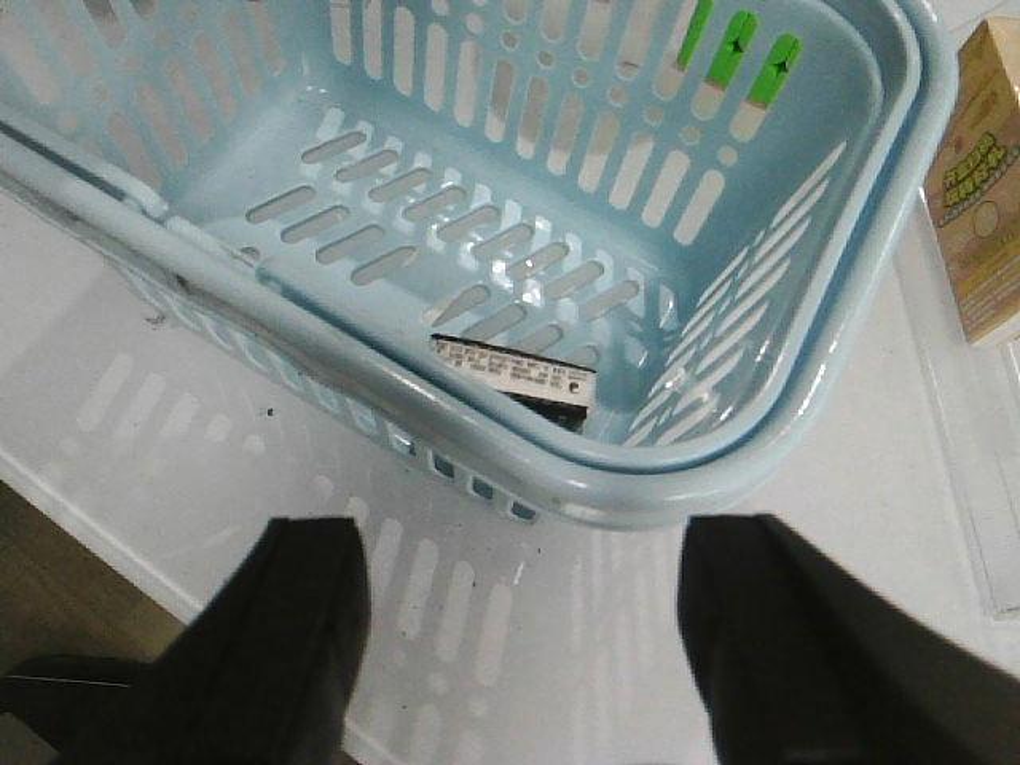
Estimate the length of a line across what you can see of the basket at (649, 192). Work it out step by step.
Real size: about 21.1 cm
Opposite edges: (117, 263), (882, 263)
Size in pixels = 882 - 117 = 765 px
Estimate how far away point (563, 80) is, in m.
0.365
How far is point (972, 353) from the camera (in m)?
0.435
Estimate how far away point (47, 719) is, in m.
0.862
